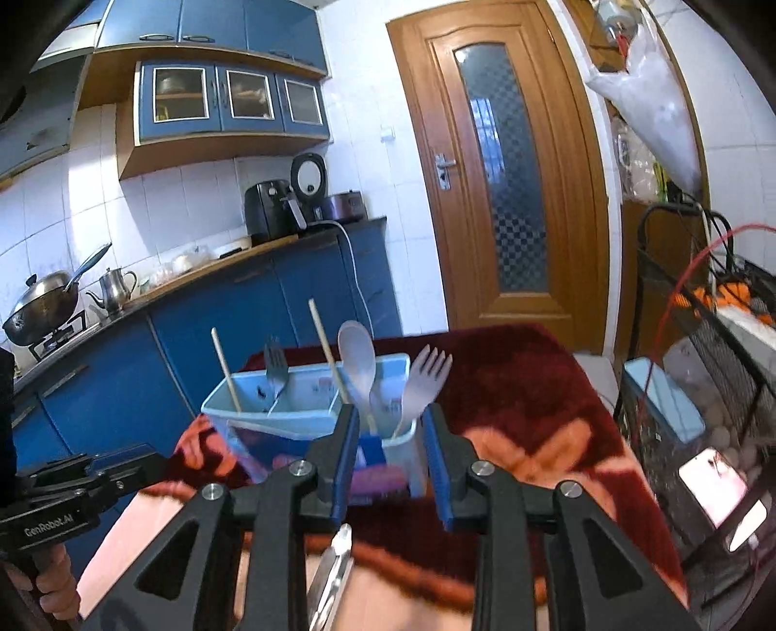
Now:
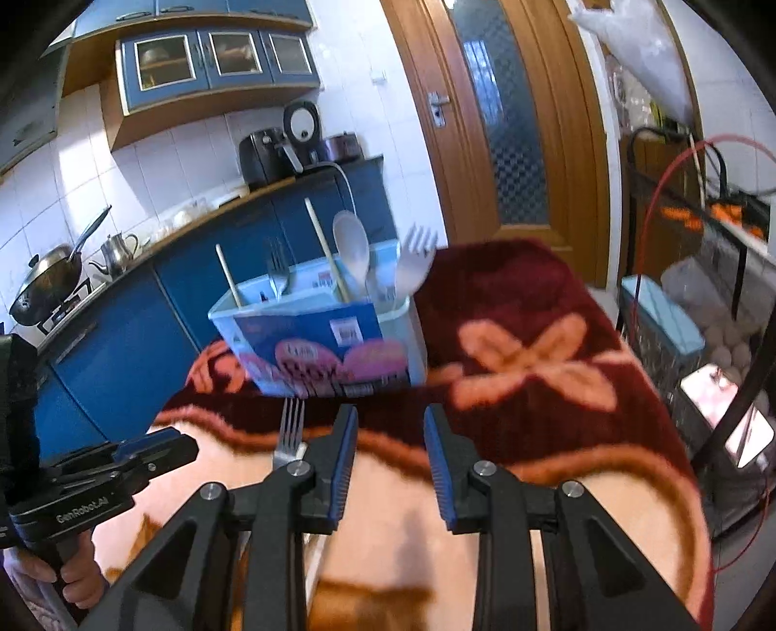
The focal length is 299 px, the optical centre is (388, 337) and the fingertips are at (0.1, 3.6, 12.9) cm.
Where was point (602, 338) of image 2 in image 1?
[605, 444]
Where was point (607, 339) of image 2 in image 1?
[611, 445]
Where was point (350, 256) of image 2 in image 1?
[354, 368]
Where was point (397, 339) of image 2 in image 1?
[401, 462]
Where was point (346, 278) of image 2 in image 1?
[348, 389]
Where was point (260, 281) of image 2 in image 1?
[257, 375]
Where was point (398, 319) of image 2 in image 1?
[404, 444]
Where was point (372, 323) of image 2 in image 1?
[377, 453]
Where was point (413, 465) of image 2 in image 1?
[414, 585]
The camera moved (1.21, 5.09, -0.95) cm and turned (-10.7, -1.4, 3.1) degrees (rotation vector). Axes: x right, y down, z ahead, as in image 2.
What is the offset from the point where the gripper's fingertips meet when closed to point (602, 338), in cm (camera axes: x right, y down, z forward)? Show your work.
Same point in image 1: (605, 444)
Lens distortion: too large to triangulate
Estimated depth ≈ 24.6 cm
Right of the camera ≈ 21.6 cm
Down from the camera ≈ 0.1 cm
From the fingertips = (right, down, depth) - fingertips = (21.6, 0.1, 24.6) - (0.1, 3.6, 12.9) = (21.5, -3.5, 11.7) cm
Between the fingers? no
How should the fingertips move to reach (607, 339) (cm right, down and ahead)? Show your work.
Same point in image 1: (611, 445)
Lens distortion: too large to triangulate
Estimated depth ≈ 24.2 cm
Right of the camera ≈ 22.1 cm
Down from the camera ≈ 0.2 cm
From the fingertips = (right, down, depth) - fingertips = (22.1, 0.2, 24.2) - (0.1, 3.6, 12.9) = (22.0, -3.4, 11.3) cm
Between the fingers? no
